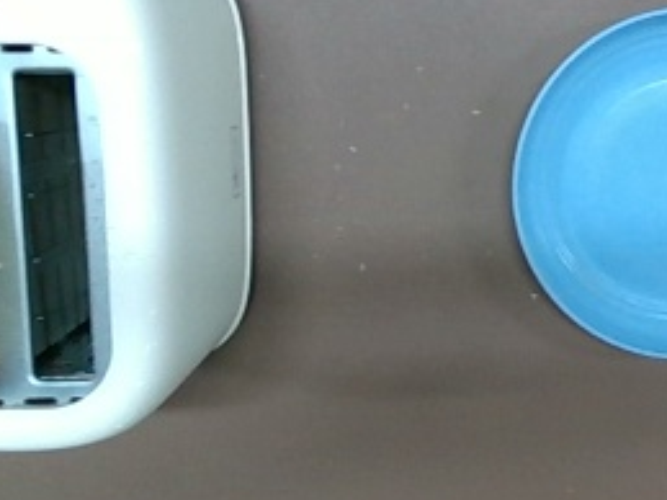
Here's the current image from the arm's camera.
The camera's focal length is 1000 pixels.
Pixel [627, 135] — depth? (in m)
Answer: 0.544
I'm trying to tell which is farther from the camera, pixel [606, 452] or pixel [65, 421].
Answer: pixel [606, 452]
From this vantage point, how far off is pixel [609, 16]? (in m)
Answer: 0.539
